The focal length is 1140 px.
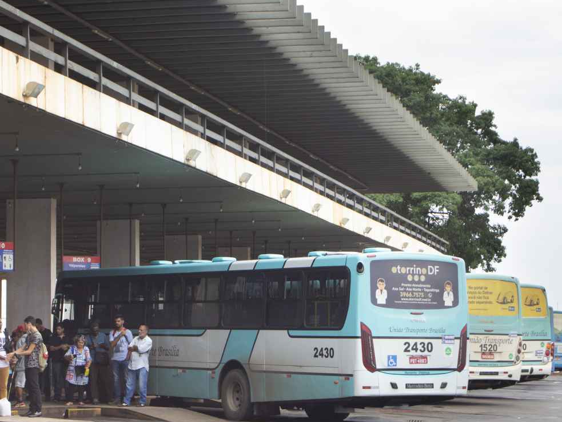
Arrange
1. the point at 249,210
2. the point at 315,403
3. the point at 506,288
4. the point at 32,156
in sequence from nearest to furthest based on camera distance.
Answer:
the point at 315,403
the point at 32,156
the point at 506,288
the point at 249,210

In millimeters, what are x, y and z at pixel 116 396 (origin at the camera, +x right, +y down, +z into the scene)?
(-3243, 3648, 22519)

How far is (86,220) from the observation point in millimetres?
39113

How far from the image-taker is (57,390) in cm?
2416

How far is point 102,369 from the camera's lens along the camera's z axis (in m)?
23.6

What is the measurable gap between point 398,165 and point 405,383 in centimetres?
2951

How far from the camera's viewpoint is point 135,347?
21.9 m

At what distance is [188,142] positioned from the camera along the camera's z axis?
24.6 metres

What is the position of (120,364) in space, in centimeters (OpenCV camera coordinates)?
(-316, 302, 2254)

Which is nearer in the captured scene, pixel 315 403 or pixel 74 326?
pixel 315 403

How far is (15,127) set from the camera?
2010 centimetres

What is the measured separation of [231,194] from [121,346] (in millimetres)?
8926

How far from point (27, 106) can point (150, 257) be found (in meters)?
46.3

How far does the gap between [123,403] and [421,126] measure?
72.1 ft

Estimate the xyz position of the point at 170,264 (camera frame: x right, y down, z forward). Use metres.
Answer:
(-2.22, 1.06, 22.90)

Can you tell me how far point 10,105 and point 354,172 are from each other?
1322 inches

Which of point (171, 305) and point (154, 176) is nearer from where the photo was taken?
point (171, 305)

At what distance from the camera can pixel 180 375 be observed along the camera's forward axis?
2208 centimetres

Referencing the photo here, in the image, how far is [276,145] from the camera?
144 feet

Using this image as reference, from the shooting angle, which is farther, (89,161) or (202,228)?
(202,228)

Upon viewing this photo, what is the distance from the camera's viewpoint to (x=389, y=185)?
178 feet

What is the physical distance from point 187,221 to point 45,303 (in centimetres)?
1104

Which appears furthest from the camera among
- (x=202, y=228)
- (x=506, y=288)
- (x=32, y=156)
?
(x=202, y=228)
